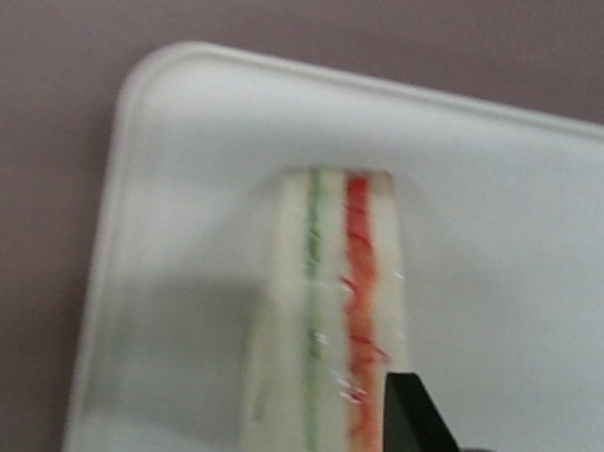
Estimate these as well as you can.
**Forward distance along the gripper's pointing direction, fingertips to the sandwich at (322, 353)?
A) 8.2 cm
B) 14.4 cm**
A

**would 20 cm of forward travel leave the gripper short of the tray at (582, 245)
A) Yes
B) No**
B

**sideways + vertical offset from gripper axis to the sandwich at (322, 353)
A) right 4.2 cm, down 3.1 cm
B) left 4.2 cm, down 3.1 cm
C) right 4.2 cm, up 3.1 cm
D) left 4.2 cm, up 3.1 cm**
A

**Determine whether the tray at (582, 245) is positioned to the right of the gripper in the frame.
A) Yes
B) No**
A

